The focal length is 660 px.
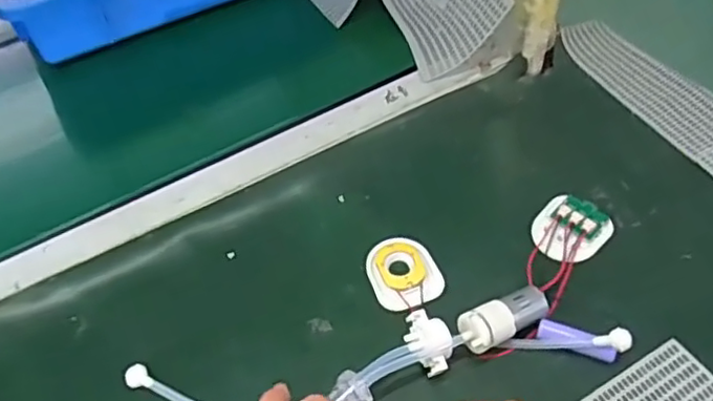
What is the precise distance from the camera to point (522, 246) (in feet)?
1.62

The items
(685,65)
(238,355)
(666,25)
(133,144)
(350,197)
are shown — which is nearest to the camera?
(238,355)

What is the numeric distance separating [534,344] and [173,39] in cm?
52.7

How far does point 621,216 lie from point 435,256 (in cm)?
14.9

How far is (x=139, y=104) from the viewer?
2.446 feet

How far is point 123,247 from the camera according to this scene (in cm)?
50.4

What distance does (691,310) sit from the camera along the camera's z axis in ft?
1.49

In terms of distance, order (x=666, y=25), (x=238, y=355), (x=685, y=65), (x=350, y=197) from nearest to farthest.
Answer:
1. (x=238, y=355)
2. (x=350, y=197)
3. (x=685, y=65)
4. (x=666, y=25)

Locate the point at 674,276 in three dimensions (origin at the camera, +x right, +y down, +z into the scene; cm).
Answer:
(22.6, 5.4, 47.5)

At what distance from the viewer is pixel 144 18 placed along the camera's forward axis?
2.178 ft

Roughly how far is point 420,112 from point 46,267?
0.33 metres

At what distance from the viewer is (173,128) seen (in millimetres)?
759

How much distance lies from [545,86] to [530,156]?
0.09 metres

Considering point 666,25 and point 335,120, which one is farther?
point 666,25

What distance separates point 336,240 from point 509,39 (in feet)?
0.84

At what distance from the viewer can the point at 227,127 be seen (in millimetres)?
776

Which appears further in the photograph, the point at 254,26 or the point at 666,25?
the point at 666,25

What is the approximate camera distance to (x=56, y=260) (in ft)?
1.64

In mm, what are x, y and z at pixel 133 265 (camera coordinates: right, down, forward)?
(-169, 49, 494)

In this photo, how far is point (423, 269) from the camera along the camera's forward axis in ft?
1.58

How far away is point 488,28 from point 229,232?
286mm

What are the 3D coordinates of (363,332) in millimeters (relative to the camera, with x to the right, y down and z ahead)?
(5, 91, 456)

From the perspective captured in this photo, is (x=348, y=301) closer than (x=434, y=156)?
Yes
